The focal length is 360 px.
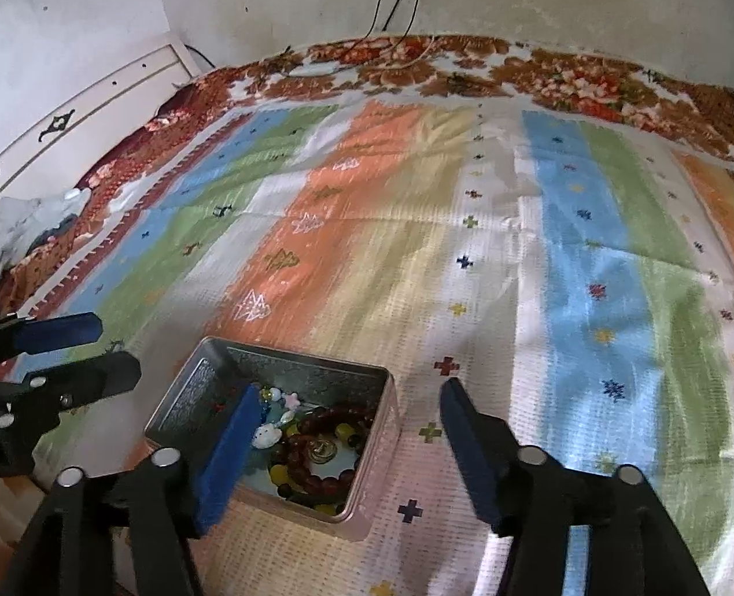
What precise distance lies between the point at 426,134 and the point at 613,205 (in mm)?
318

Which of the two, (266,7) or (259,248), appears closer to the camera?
(259,248)

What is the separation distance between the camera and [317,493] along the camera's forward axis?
202mm

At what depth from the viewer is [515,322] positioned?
0.28 metres

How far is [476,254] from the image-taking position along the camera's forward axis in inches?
13.62

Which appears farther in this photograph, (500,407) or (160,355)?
(160,355)

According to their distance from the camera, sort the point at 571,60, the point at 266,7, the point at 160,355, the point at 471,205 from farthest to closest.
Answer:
the point at 266,7
the point at 571,60
the point at 471,205
the point at 160,355

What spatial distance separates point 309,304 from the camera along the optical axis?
332 millimetres

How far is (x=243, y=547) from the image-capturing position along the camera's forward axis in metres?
0.18

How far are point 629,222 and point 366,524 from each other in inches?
17.14

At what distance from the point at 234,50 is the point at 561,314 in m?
1.33

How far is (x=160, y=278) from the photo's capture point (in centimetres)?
38.9

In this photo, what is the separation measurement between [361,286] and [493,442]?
26.0 centimetres

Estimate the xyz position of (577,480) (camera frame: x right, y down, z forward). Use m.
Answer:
(0.052, 0.045, 0.068)

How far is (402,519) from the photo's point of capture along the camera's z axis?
19.3cm

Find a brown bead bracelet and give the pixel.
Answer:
(323, 446)

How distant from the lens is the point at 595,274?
1.014ft

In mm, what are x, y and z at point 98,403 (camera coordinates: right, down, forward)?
(-268, 106, 271)
